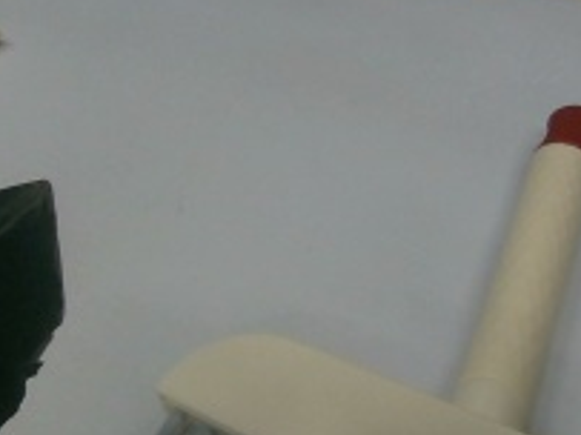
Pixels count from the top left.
Question: Need the camera-distance difference: point column 144, row 110 minus point column 4, row 336. In mm, please. Digits only.
Answer: 232

Question: What's the distance between point column 144, row 110 and point column 75, row 147, in mm? Digits only.
Answer: 38

Question: Which is farther from the spot the photo was taken from, point column 533, row 233 or point column 75, row 147?
Answer: point column 75, row 147

Question: What's the z-distance of point column 84, row 256 from the camera, in mm? Digits only.
Answer: 240

Question: Tell me the distance from the viewpoint to point column 356, row 238. In mm, please. Digits only.
Answer: 233

